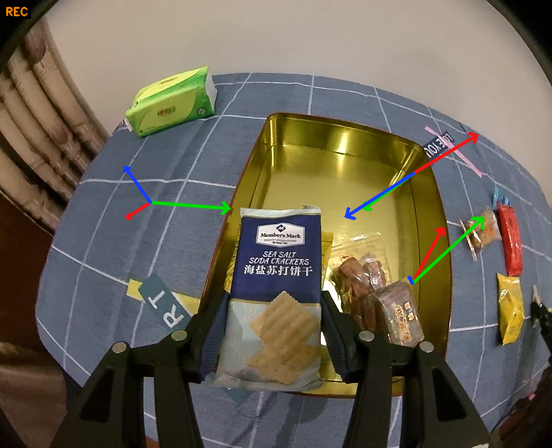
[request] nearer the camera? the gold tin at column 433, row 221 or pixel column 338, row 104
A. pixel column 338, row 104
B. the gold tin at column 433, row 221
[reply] B. the gold tin at column 433, row 221
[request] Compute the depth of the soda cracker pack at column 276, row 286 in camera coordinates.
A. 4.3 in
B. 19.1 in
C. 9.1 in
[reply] A. 4.3 in
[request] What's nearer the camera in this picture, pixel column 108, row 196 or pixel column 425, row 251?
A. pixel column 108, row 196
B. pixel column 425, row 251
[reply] B. pixel column 425, row 251
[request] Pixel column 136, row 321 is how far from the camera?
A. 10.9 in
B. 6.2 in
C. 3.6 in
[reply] B. 6.2 in
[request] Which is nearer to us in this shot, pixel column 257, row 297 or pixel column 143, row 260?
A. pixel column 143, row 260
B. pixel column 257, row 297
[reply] B. pixel column 257, row 297
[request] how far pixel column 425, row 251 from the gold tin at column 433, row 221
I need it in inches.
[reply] 1.2 in
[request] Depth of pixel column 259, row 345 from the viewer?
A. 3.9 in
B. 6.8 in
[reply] A. 3.9 in
